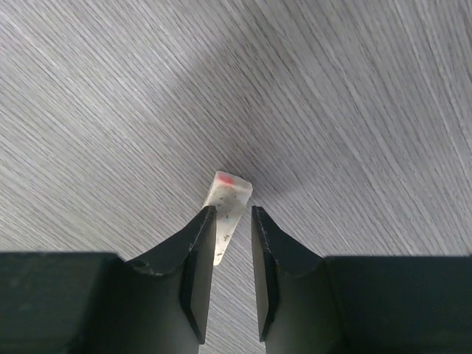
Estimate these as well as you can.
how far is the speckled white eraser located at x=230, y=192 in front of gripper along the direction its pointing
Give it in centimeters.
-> 0.6 cm
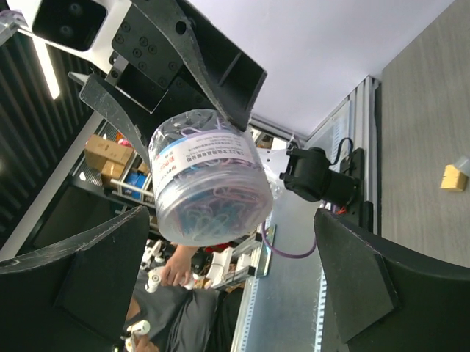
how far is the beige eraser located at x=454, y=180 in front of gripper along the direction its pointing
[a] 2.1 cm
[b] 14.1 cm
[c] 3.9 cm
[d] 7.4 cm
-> [b]
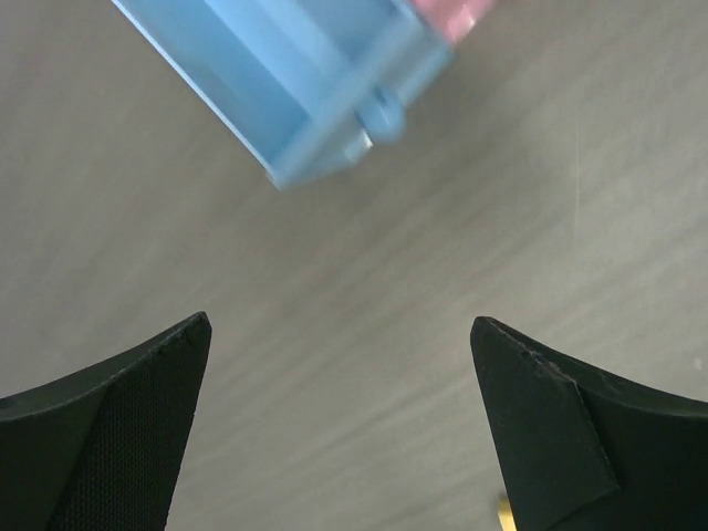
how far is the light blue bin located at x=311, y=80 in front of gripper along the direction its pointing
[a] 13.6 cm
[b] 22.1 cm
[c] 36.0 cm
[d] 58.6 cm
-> [a]
